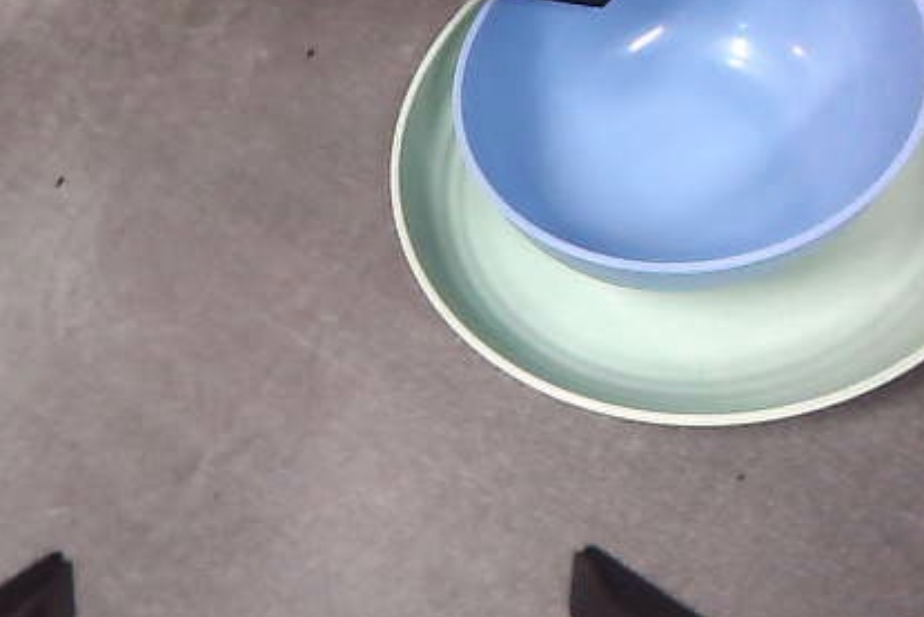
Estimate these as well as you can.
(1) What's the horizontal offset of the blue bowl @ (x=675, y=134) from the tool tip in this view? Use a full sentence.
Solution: To be in line with the blue bowl @ (x=675, y=134), the fingertips should slide 12.6cm right.
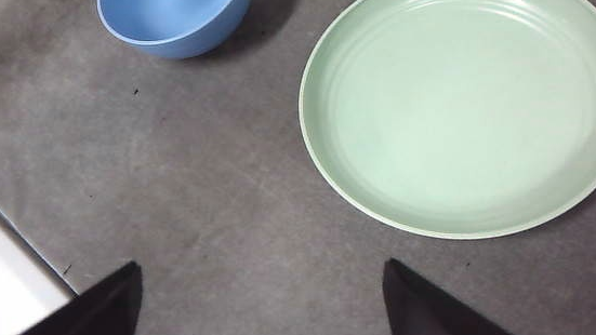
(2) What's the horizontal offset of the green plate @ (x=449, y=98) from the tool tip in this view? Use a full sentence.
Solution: To be in line with the green plate @ (x=449, y=98), the fingertips should slide 12.9cm right.
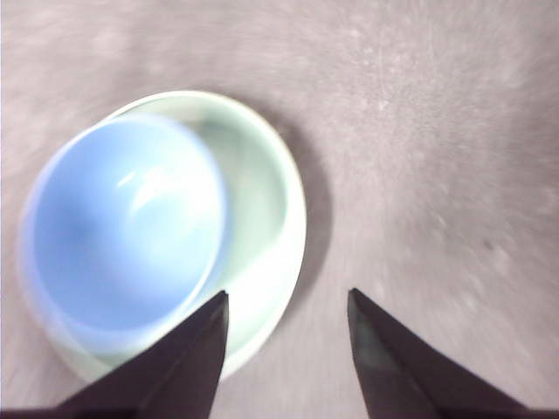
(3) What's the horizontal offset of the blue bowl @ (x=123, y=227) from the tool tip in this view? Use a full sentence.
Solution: To be in line with the blue bowl @ (x=123, y=227), the fingertips should slide 11.4cm left.
